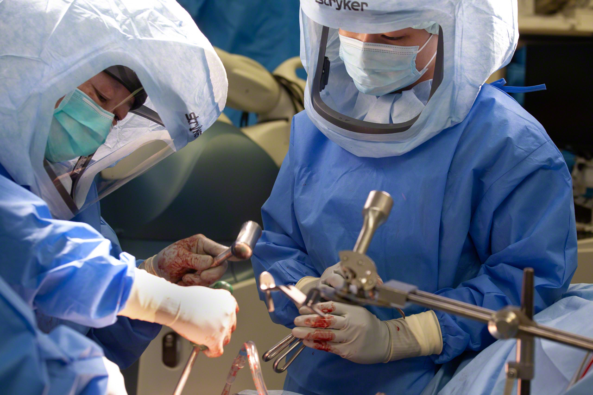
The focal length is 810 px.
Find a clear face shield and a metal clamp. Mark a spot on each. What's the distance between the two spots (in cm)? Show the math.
Clear face shield: pixel (103, 138), depth ≈ 143.7 cm
Metal clamp: pixel (300, 304), depth ≈ 128.0 cm
Offset in the image plane ≈ 44.1 cm
Depth offset = 143.7 - 128.0 = 15.7 cm
Straight-line distance = √(offset in the image plane² + depth offset²) = √(44.1² + 15.7²) = 46.8 cm
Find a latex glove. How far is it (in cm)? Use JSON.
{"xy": [368, 334], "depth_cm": 141.2}
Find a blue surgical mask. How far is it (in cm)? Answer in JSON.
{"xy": [381, 65], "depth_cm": 148.7}
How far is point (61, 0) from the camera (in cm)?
127.2
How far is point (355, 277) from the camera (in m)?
1.142
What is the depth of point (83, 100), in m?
1.367
